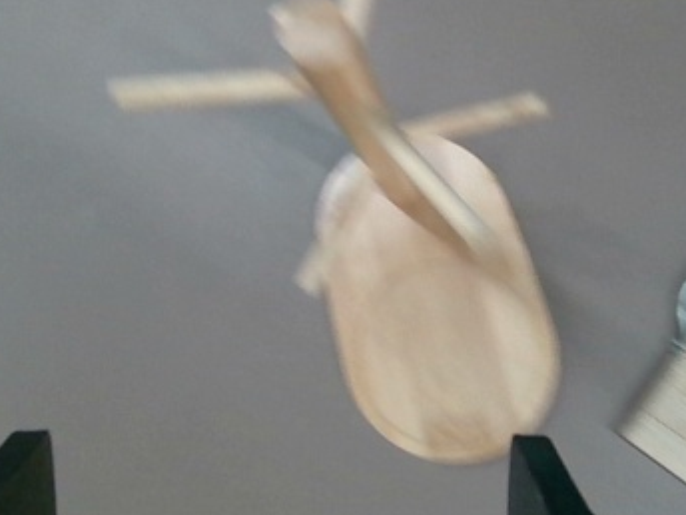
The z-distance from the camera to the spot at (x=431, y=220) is 51 centimeters.
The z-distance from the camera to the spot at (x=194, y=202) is 57 centimeters.
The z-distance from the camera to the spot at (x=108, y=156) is 58 centimeters.
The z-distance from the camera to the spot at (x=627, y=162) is 52 centimeters.
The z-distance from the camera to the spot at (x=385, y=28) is 56 centimeters.
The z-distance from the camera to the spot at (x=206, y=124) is 57 centimeters.
